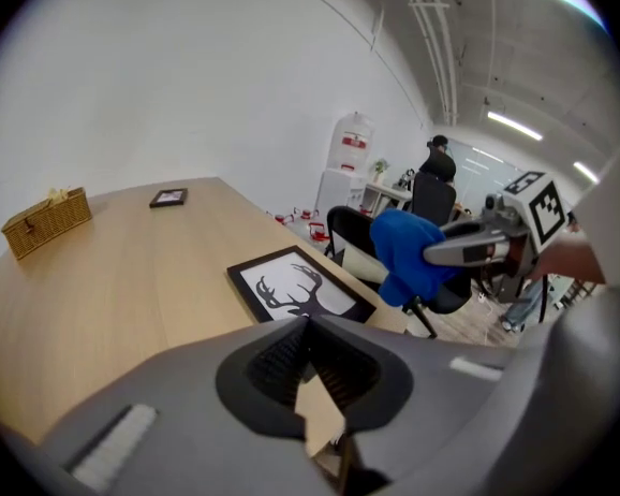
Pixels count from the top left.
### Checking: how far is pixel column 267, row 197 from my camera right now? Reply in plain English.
105.6 centimeters or so.

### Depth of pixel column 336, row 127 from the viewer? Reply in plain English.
Around 111.9 centimeters.

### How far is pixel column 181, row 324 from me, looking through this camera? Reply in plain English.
The camera is 16.2 centimeters from pixel column 181, row 324.

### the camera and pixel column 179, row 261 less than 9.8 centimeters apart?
no

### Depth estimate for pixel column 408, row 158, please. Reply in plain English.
I'd estimate 263.2 centimeters.

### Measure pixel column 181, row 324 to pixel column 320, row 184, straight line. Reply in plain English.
I get 138.4 centimeters.

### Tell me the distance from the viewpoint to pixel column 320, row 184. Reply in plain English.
It's roughly 135.1 centimeters from the lens.

